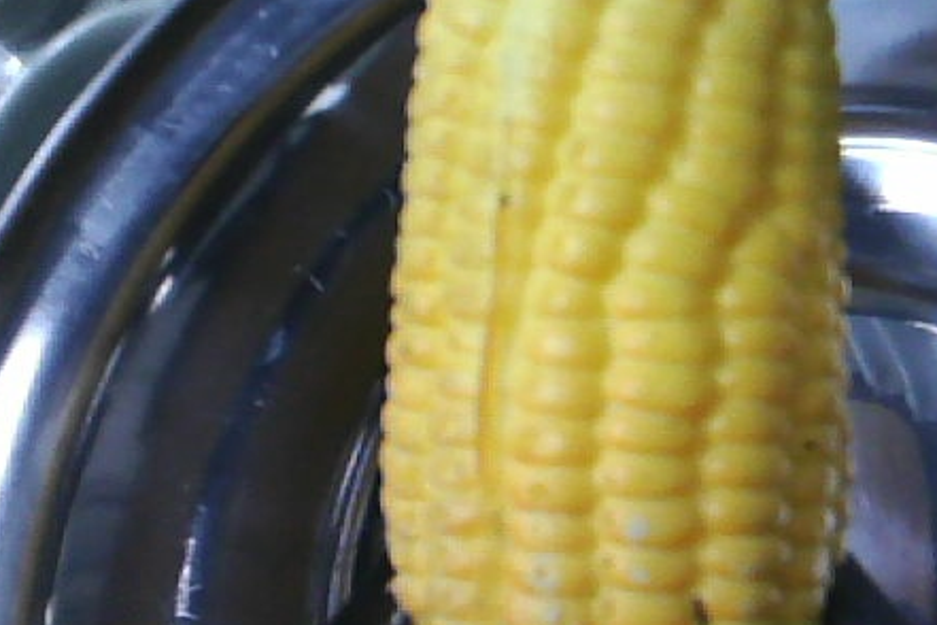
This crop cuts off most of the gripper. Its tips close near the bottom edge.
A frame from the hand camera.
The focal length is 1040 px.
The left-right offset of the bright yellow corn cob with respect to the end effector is 0.1 cm right.
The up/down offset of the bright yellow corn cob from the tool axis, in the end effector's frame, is 3.4 cm up.
